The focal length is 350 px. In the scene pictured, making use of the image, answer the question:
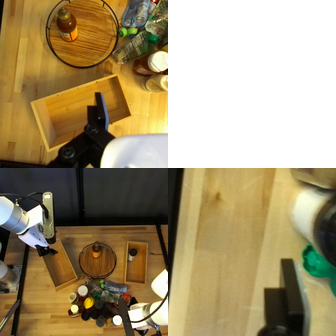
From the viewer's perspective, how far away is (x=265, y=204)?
0.293 metres

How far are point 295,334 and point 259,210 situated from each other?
19.0cm

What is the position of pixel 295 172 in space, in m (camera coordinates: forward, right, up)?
(0.276, 0.034, 0.062)

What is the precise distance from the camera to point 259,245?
0.301 m

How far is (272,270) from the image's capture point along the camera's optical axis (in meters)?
0.308

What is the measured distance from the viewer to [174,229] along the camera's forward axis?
0.293m

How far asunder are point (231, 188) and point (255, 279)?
0.268 ft

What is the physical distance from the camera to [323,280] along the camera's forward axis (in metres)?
0.313

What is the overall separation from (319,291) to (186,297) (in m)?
0.120

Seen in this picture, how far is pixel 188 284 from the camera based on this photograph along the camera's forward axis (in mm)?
305

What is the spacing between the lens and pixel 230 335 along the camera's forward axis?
0.320m

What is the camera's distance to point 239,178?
28.7cm

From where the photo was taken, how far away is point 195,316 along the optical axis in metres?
0.313

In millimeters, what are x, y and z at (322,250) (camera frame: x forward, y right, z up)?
(200, 40, 1)

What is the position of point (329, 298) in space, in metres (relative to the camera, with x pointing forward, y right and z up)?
(0.318, 0.072, -0.043)

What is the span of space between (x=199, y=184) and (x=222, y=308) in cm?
11.1

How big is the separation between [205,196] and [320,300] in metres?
0.138

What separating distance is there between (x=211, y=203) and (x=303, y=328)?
7.43 inches
